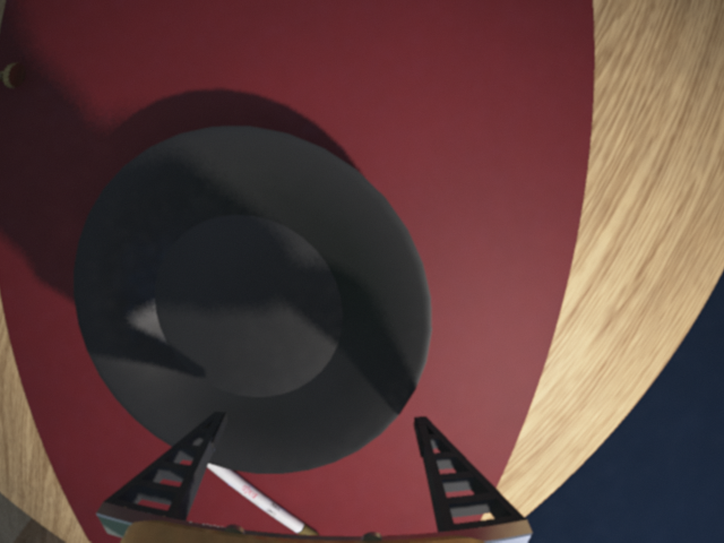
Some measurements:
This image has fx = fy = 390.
- Can you estimate how far the bolt at pixel x=9, y=76 is from the plate at pixel x=252, y=298?
- Roughly 156 millimeters
- Not the pixel distance, the real one: how far is the spot at x=595, y=140 from the spot at x=295, y=266?
- Roughly 132 millimeters
- Say which is nearer to the lens: the spot at x=96, y=438 or the spot at x=371, y=281.
- The spot at x=371, y=281
- Give me the depth of the bolt at pixel x=9, y=76.
- Roughly 105 millimeters
